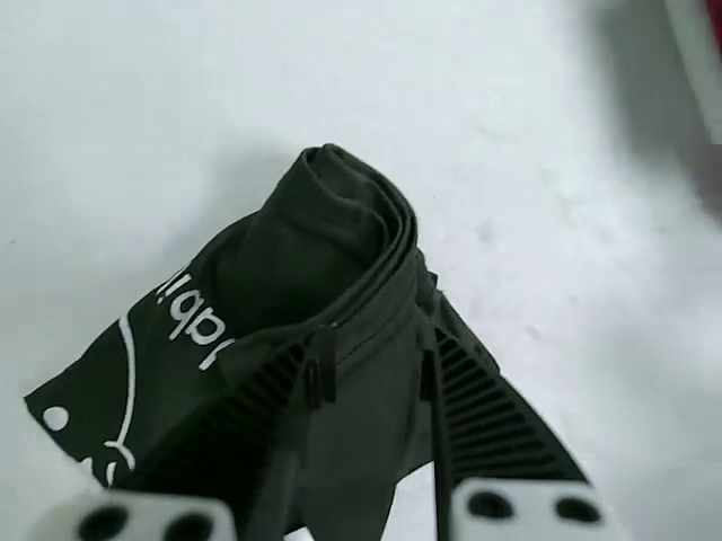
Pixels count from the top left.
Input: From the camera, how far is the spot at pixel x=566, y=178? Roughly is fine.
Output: About 0.21 m.
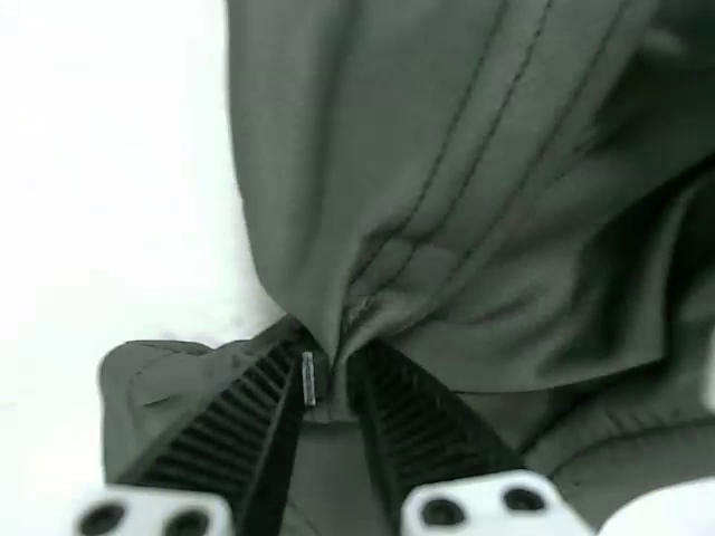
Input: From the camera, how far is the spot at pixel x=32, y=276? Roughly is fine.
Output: About 0.18 m.
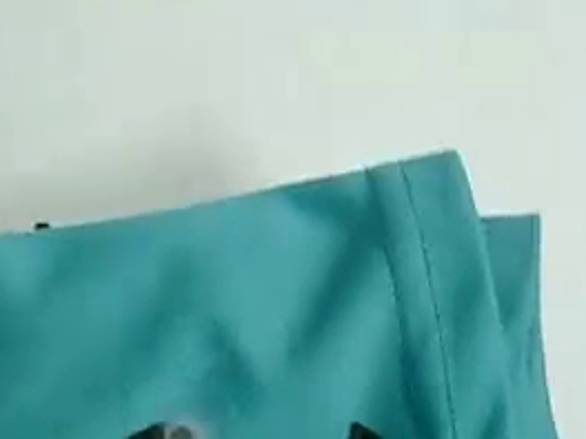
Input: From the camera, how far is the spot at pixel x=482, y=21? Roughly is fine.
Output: About 0.32 m.
